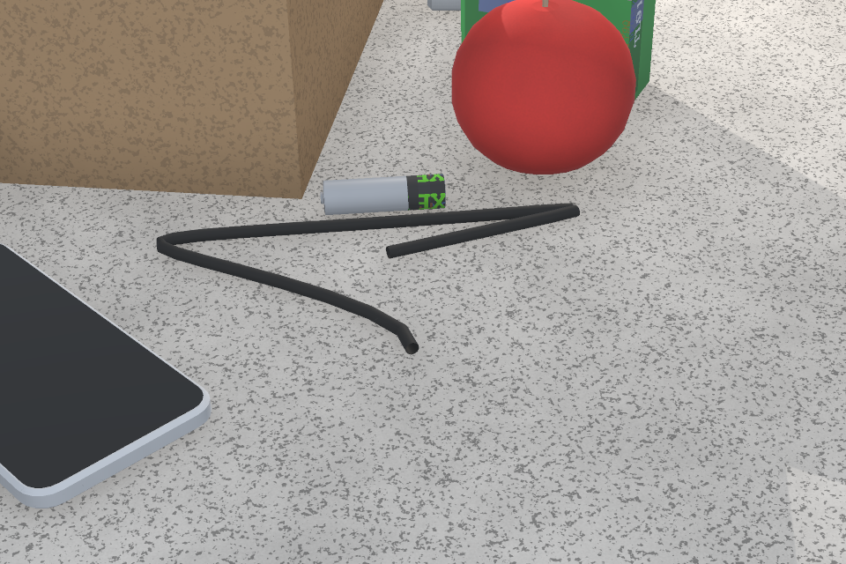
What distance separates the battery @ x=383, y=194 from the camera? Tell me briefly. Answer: The estimated depth of the battery @ x=383, y=194 from the camera is 57.1 cm.
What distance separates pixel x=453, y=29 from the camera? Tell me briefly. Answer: The estimated depth of pixel x=453, y=29 from the camera is 73.5 cm.
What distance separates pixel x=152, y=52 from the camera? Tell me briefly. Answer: The estimated depth of pixel x=152, y=52 from the camera is 56.2 cm.
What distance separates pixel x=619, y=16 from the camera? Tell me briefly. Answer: The estimated depth of pixel x=619, y=16 from the camera is 62.3 cm.
